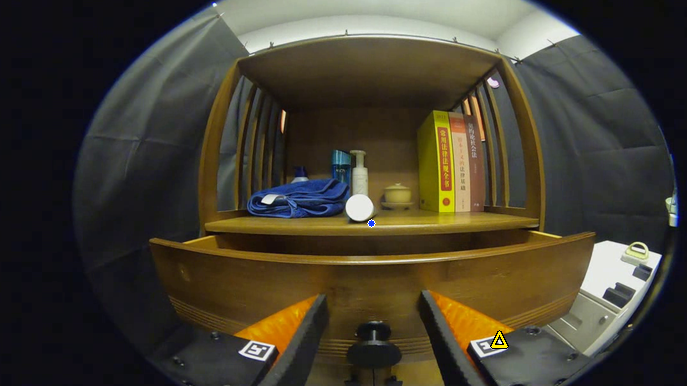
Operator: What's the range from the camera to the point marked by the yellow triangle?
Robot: 0.047 meters, roughly.
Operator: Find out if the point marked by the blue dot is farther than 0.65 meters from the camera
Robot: nope
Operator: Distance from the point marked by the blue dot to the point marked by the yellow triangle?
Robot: ~0.241 meters
